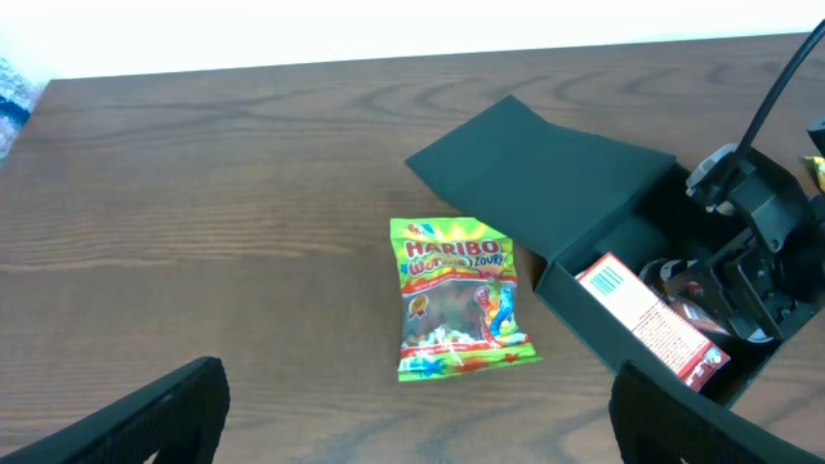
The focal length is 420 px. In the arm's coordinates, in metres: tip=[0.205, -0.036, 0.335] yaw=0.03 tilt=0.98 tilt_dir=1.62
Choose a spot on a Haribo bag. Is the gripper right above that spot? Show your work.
Haribo bag: pixel (462, 337)
Spot straight below the gripper: (421, 452)
Gap right in the picture ≈ 0.039 m
Gap up in the picture ≈ 0.101 m
Picture right, in the arm's axes = (cos(yaw), sin(yaw)) = (cos(0.03), sin(0.03)) = (1.000, 0.030)
Picture up, in the arm's axes = (-sin(yaw), cos(yaw)) = (-0.030, 1.000)
Move = gap right × picture right + gap up × picture up = 0.039 × (1.000, 0.030) + 0.101 × (-0.030, 1.000) = (0.036, 0.102) m
New position = tip + move = (0.205, -0.036) + (0.036, 0.102) = (0.241, 0.066) m
Distance to move = √(0.036² + 0.102²) = 0.108 m
Lined up (within 0.02 m)? 0.108 ≥ 0.02, so no
